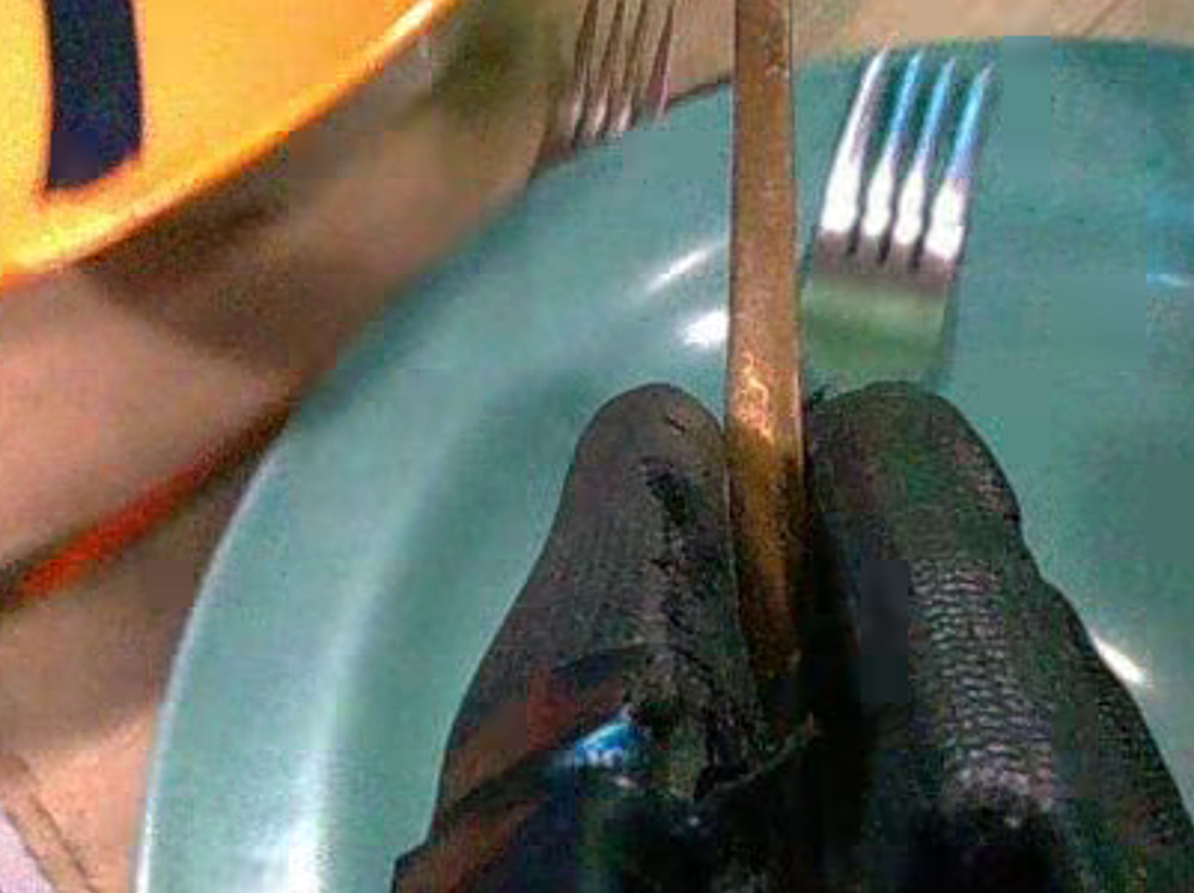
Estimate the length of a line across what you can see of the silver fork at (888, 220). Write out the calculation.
True span ≈ 2.1 cm
Opposite edges: (824, 208), (967, 235)
Span in the image = sqrt((967 - 824)^2 + (235 - 208)^2) = 146 px
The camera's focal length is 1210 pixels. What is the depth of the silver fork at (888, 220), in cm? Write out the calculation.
Distance from the camera = focal length * true span / span in the image = 1210 * 2.1 / 146 = 17.4 cm
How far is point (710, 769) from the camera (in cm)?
6.4
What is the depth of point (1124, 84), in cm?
17.7
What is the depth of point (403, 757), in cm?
15.8
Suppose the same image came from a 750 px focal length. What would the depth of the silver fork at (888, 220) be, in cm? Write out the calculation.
Distance from the camera = focal length * true span / span in the image = 750 * 2.1 / 146 = 10.8 cm
